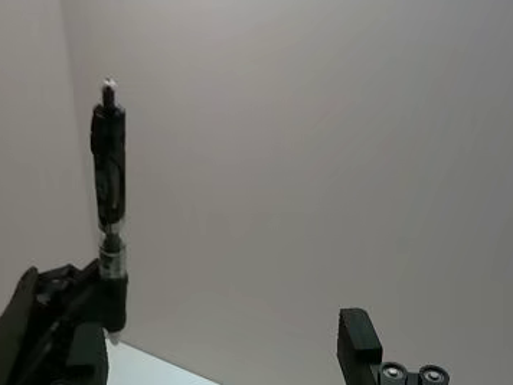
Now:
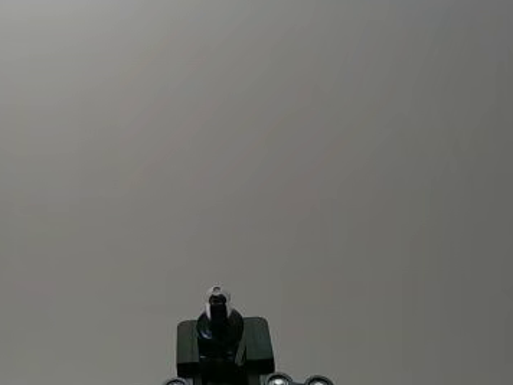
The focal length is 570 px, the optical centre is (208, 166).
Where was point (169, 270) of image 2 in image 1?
[343, 229]
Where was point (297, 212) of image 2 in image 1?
[465, 175]
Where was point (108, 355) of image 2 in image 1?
[289, 306]
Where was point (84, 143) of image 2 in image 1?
[270, 115]
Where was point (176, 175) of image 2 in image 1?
[350, 141]
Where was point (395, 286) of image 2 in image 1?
out of view
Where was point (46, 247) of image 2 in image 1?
[238, 207]
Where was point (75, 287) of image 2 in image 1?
[262, 243]
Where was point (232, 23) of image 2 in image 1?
out of view
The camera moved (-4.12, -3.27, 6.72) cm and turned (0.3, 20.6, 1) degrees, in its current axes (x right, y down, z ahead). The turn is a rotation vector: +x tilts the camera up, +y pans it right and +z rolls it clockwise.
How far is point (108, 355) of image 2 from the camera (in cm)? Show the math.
In image 1: (289, 306)
Lens distortion: small
Without the rotation = (289, 306) rotated by (-0.3, -20.6, -1) degrees = (84, 311)
Parallax in y = 311 - 355 = -44 px
Pixels from centre = 311 - 166 = 145 px
Depth = (focal length · move down - pixels from centre · move ahead) / parallax = (570 · (-3.27) - 145 · 6.72) / (-44) = (-1863.9 - 974.4) / (-44) = -2838.3 / (-44) = 64.5 cm
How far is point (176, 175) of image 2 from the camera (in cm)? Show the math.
In image 1: (350, 141)
Lens distortion: small
Without the rotation = (350, 141) rotated by (-0.3, -20.6, -1) degrees = (142, 144)
Parallax in x = 142 - 176 = -34 px
Pixels from centre = 142 - 208 = -66 px
Depth = (focal length · move right - pixels from centre · move ahead) / parallax = (570 · (-4.12) - (-66) · 6.72) / (-34) = (-2348.4 - (-443.52)) / (-34) = -1904.88 / (-34) = 56.0 cm
